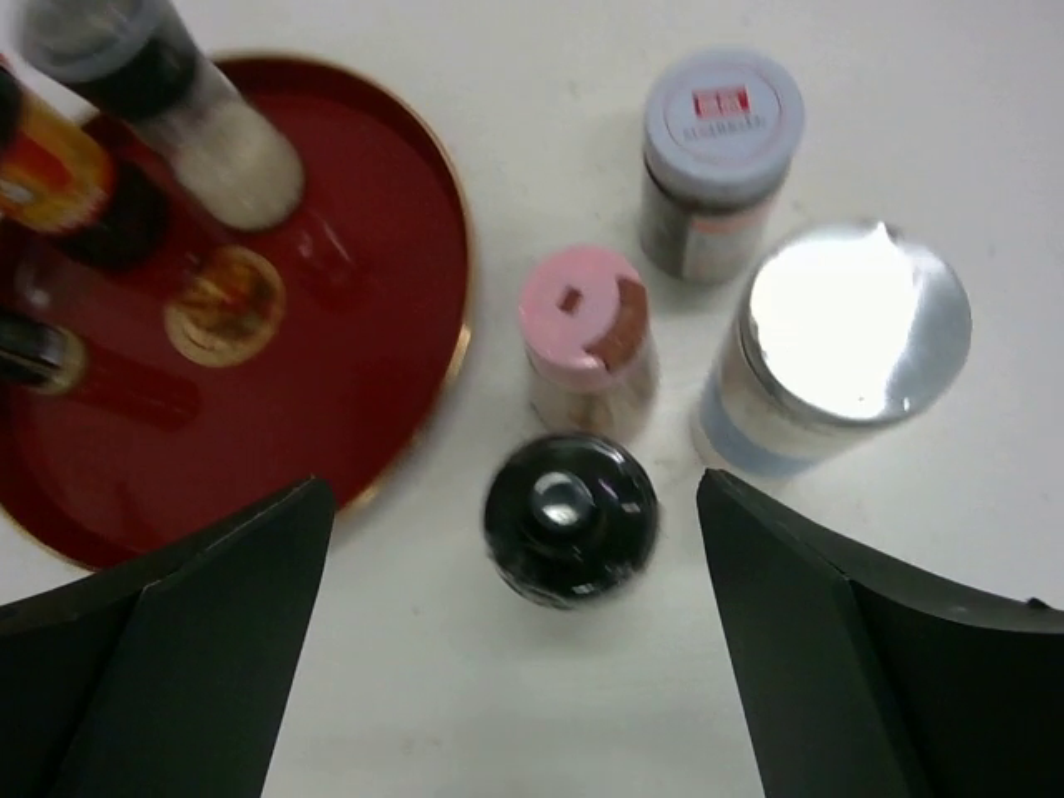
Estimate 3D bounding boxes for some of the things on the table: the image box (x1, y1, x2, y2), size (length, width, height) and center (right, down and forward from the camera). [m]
- grey lid spice jar: [640, 50, 805, 284]; [0.062, 0.058, 0.096]; [0.081, -0.097, 0.298] m

